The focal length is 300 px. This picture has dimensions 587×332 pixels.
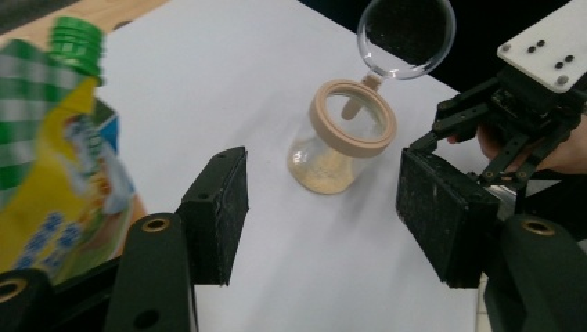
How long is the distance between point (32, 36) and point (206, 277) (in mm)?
429

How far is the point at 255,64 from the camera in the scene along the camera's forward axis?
39.8 centimetres

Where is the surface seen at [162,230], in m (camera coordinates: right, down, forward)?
(-0.030, 0.015, 0.068)

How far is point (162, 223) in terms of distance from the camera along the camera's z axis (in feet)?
0.235

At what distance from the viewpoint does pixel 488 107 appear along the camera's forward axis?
0.266m

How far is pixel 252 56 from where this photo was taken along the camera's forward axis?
40.5cm

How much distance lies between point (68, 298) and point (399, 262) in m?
0.299

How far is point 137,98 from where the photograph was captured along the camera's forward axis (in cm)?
31.9

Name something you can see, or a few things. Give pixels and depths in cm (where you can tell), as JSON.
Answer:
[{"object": "jar", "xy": [342, 148], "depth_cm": 25.4}, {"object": "pouch", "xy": [49, 159]}]

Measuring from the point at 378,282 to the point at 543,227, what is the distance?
24.5 cm

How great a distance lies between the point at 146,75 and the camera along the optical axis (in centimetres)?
33.8

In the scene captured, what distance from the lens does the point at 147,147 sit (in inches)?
11.55

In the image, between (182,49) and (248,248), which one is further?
(182,49)

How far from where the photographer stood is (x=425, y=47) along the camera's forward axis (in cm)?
26.3

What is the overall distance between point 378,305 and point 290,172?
6.12 inches

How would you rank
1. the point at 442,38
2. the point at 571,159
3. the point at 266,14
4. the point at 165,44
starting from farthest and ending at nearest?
the point at 266,14 > the point at 165,44 > the point at 571,159 > the point at 442,38

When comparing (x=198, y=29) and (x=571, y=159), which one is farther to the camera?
(x=198, y=29)

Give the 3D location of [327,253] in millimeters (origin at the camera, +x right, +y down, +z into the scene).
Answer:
(32, 84, 289)
